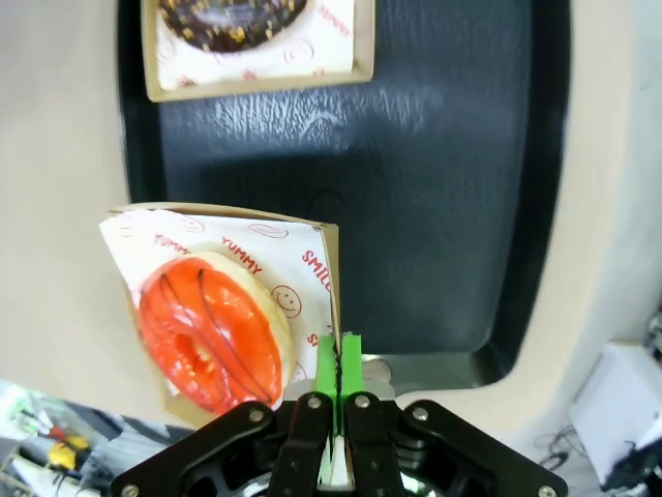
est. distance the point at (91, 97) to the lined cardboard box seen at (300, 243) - 0.220 metres.
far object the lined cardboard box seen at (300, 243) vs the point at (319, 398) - The lined cardboard box seen at (300, 243).
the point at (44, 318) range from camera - 0.316 metres.
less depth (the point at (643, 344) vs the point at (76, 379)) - The point at (76, 379).
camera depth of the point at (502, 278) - 0.270 metres.
